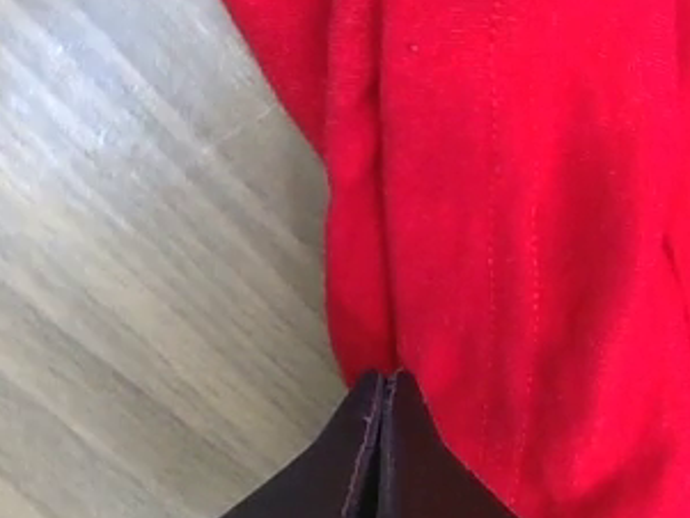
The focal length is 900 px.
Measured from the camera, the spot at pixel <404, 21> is 126 mm away.
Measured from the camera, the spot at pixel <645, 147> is 129 mm away.
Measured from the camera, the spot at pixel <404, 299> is 139 mm away.
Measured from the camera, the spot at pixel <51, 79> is 137 mm away.
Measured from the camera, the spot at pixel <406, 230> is 136 mm away.
